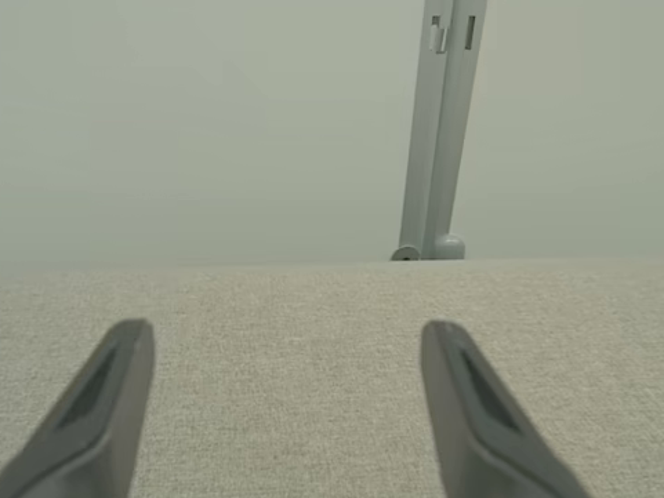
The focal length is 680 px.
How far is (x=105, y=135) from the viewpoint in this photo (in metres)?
0.724

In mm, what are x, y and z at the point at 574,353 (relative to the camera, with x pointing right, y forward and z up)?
(137, 393, -60)

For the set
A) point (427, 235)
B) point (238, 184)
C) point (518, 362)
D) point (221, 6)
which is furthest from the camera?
point (427, 235)

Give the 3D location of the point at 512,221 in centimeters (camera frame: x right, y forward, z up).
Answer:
(22.3, 86.9, 3.3)

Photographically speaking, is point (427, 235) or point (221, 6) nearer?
point (221, 6)

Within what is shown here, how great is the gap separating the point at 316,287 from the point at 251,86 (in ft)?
1.137

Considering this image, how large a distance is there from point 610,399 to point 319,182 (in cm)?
48.8

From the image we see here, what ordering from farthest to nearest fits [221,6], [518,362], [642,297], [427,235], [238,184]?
[427,235] → [238,184] → [221,6] → [642,297] → [518,362]

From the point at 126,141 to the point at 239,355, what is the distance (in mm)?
435

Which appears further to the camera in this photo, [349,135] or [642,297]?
[349,135]

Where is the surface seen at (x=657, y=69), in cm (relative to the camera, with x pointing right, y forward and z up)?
(36.6, 81.2, 20.2)

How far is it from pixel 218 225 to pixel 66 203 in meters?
0.175

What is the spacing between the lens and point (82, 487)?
0.074m

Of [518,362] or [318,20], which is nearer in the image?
[518,362]

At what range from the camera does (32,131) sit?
0.707m

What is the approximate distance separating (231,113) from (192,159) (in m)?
0.067

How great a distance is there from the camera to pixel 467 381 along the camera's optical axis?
0.303 ft

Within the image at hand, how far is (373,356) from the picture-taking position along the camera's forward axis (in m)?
0.378

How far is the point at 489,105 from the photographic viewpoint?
0.800 meters

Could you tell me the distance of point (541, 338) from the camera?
1.333 feet

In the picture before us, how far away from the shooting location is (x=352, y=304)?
0.437m

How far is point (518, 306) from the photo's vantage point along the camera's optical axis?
44.4cm

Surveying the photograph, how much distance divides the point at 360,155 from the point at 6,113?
39.0 cm
